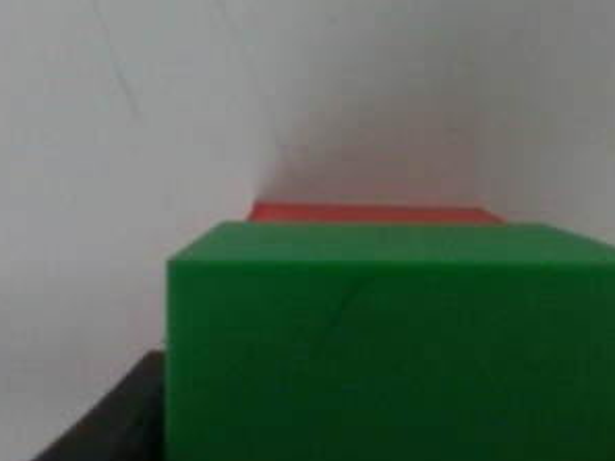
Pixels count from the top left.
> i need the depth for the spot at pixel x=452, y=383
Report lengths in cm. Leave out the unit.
10.5
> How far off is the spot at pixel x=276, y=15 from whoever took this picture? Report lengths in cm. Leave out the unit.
19.3
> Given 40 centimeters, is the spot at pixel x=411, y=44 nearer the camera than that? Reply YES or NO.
YES
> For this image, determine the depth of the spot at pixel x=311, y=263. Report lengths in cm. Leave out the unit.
10.5
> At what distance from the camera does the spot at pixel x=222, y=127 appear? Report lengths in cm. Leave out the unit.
19.6
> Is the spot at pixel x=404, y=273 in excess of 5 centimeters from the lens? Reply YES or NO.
YES
